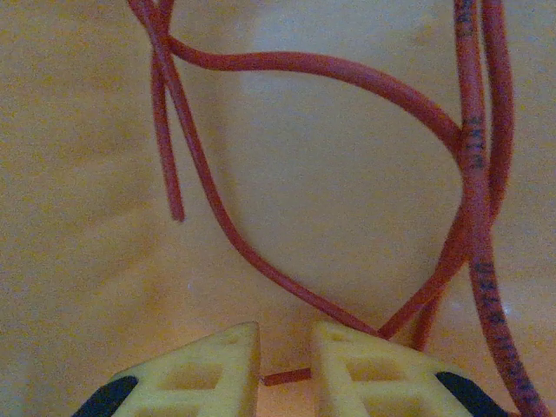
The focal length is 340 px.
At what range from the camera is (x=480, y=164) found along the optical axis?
0.207 feet

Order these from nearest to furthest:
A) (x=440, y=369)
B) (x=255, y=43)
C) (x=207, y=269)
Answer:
(x=440, y=369)
(x=255, y=43)
(x=207, y=269)

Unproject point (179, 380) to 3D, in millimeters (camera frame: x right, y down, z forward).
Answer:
(-20, 35, 68)

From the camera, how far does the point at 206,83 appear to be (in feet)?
0.319

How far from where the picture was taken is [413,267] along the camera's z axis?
94 mm

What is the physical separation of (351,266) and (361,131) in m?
0.039

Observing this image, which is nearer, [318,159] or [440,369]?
[440,369]

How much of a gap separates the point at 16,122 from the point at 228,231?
0.191 ft

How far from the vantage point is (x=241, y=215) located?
0.347ft

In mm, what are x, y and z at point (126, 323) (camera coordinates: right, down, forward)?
(-43, 32, 95)

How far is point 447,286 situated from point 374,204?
0.098ft

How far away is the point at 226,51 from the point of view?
0.092 m

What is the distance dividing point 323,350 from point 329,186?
0.044m

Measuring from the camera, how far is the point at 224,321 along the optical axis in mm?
120

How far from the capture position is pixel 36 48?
0.071m

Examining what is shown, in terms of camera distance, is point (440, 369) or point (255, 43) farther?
point (255, 43)

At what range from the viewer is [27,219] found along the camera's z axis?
71 millimetres

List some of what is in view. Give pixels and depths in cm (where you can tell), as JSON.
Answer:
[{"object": "red cable", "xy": [329, 65]}, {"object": "orange tub", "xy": [87, 174], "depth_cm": 8.5}]
